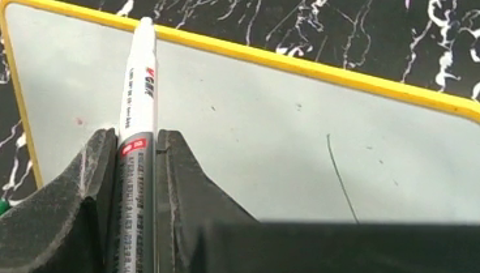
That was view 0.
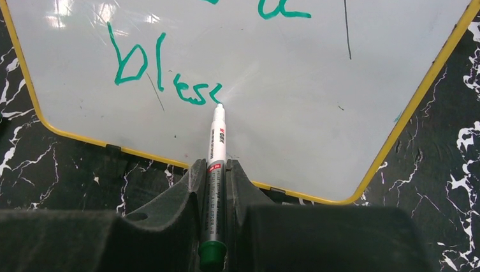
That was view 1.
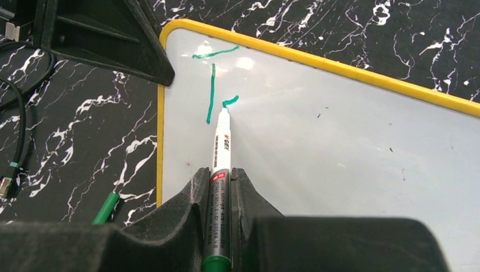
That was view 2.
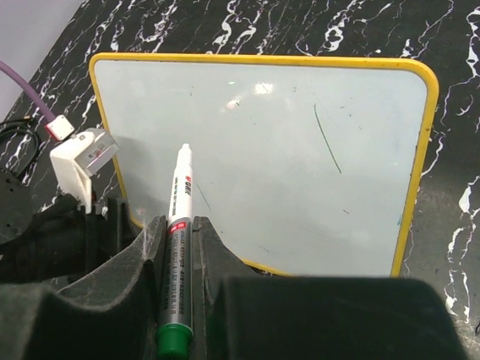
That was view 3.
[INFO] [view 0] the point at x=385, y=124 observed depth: 0.25 m.
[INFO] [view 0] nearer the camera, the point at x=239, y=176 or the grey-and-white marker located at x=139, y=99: The grey-and-white marker located at x=139, y=99.
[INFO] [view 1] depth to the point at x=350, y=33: 0.16 m.
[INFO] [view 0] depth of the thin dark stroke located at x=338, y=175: 0.28 m.
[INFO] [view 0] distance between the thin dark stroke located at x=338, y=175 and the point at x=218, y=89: 0.07 m.
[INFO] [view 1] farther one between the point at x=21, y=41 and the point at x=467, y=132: The point at x=467, y=132.
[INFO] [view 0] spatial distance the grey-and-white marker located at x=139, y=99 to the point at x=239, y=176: 0.16 m.
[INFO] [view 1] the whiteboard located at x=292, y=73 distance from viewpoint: 0.18 m.
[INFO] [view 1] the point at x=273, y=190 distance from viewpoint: 0.24 m.
